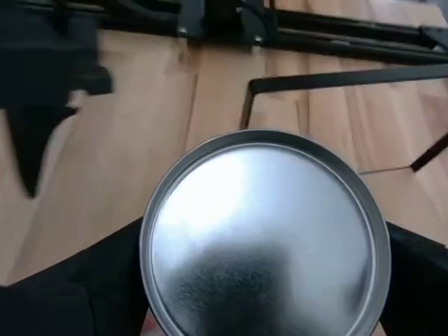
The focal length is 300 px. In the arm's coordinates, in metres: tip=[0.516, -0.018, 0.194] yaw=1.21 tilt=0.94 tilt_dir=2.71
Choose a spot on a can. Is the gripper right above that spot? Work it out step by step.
Can: at (264, 245)
Going straight down, the gripper lands at: (259, 221)
Gap right in the picture ≈ -0.002 m
Gap up in the picture ≈ -0.015 m
Picture right, in the arm's axes = (cos(yaw), sin(yaw)) = (cos(1.21), sin(1.21)) = (0.353, 0.936)
Picture up, in the arm's axes = (-sin(yaw), cos(yaw)) = (-0.936, 0.353)
Move = gap right × picture right + gap up × picture up = -0.002 × (0.353, 0.936) + (-0.015) × (-0.936, 0.353) = (0.013, -0.007) m
Target = tip + move = (0.516, -0.018) + (0.013, -0.007) = (0.529, -0.025) m
Distance to move = √(0.013² + (-0.007)²) = 0.015 m
Lined up (within 0.02 m)? 0.015 < 0.02, so yes
